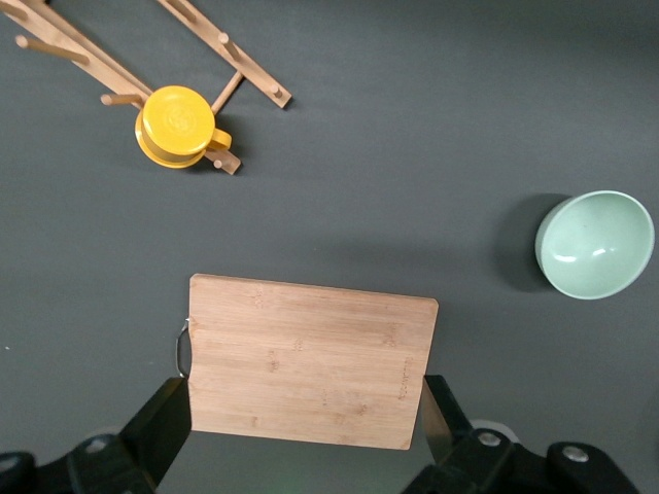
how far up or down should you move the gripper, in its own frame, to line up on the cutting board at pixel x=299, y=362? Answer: down by 13 centimetres
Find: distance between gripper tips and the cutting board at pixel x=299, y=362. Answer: roughly 40 centimetres
